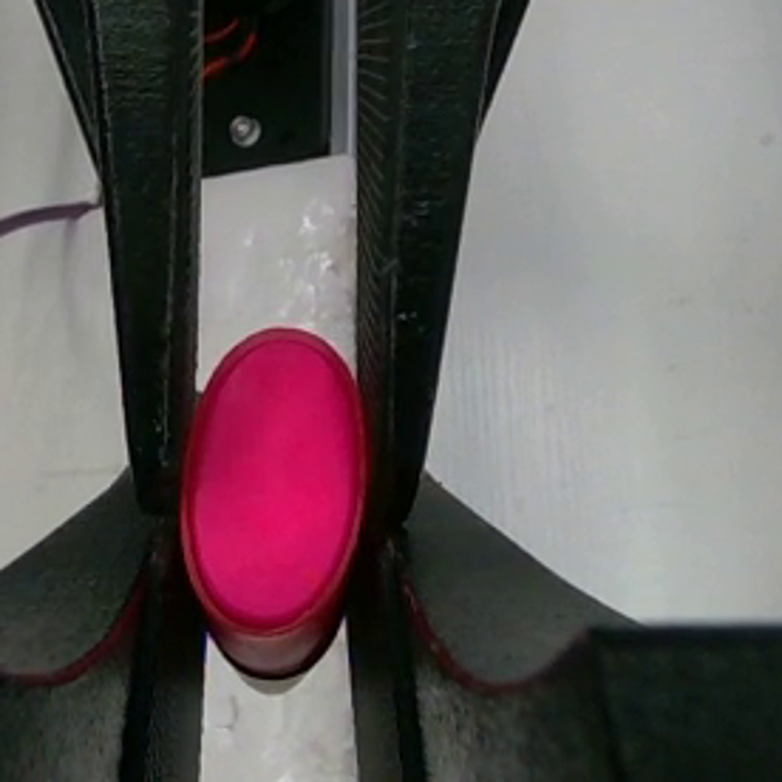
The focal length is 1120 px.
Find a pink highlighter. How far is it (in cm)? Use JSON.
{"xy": [279, 471], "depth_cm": 9.9}
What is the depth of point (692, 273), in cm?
39.8
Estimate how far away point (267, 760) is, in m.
0.385
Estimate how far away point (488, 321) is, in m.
0.421
